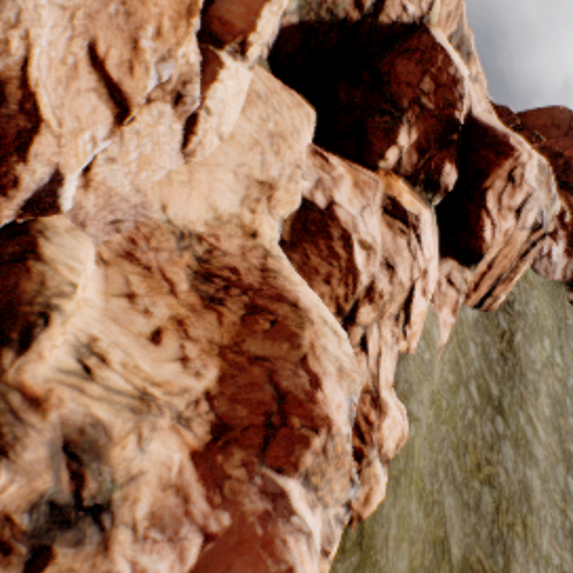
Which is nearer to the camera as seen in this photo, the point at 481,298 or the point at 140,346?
the point at 140,346

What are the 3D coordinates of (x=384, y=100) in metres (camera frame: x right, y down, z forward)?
(3.05, -5.65, 20.08)

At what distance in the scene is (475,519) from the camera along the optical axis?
21635mm

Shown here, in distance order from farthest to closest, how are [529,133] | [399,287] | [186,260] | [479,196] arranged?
1. [529,133]
2. [479,196]
3. [399,287]
4. [186,260]

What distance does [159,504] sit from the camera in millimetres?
9758

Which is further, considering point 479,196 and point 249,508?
point 479,196

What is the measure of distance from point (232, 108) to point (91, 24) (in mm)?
6214

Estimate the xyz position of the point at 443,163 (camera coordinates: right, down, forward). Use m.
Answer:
(5.13, -3.99, 21.07)

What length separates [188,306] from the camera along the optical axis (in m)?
11.5

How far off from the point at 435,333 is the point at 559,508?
1162 centimetres

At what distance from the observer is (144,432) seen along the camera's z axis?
970 cm

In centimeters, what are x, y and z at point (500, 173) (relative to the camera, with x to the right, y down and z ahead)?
(742, -390, 2218)

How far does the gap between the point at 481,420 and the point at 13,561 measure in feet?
61.1

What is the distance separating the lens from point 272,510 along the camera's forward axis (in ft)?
33.9

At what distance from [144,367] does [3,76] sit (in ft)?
15.4

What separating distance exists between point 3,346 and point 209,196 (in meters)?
5.56

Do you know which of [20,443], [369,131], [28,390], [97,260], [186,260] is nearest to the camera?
[20,443]

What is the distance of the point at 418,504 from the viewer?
62.0 feet

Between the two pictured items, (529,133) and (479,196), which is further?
(529,133)

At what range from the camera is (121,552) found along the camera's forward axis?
9.21 metres

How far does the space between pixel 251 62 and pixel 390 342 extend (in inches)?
337

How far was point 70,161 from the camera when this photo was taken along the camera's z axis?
7639 millimetres

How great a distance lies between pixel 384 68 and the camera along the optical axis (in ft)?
66.7
